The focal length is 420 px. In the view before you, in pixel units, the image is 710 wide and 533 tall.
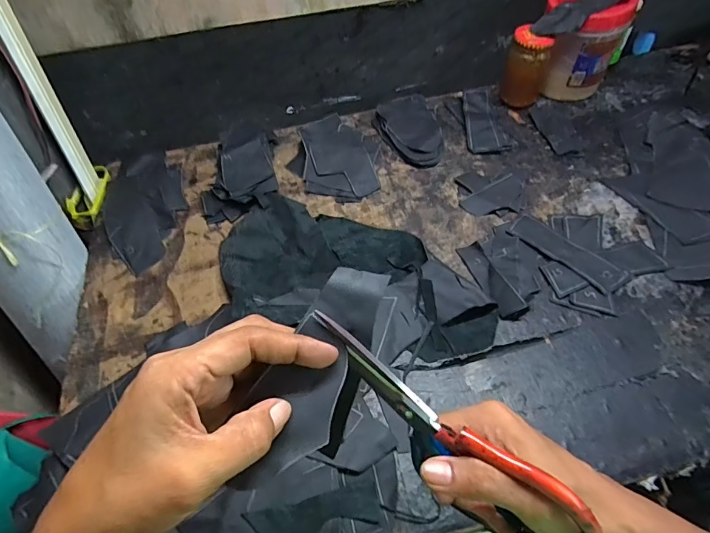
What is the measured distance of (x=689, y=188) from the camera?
0.55m

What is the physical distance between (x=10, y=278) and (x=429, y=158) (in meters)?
0.57

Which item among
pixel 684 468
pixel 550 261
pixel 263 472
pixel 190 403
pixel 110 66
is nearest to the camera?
pixel 190 403

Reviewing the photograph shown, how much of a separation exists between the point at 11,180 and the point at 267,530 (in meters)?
0.45

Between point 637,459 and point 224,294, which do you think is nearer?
point 637,459

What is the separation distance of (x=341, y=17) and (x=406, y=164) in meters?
0.25

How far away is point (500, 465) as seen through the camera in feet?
0.70

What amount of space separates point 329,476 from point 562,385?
0.25m

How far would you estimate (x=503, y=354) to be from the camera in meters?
0.45

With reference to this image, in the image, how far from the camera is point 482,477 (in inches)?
8.35

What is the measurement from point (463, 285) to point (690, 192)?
343mm

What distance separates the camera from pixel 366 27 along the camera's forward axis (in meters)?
0.66

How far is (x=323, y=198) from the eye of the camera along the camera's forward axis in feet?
2.00

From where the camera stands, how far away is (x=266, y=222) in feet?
1.89

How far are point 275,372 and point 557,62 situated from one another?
681mm

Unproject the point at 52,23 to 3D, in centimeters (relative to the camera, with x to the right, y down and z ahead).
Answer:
(-42.3, -33.9, 59.1)

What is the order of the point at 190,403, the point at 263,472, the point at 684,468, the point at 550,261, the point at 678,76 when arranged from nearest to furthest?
the point at 190,403 < the point at 263,472 < the point at 684,468 < the point at 550,261 < the point at 678,76

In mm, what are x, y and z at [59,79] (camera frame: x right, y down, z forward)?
(-453, -287, 647)

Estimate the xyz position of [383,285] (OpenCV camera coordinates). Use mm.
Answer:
(16, 10, 235)

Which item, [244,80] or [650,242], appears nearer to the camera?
[650,242]

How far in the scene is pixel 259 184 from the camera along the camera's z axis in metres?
0.61

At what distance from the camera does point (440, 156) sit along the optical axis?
0.65m
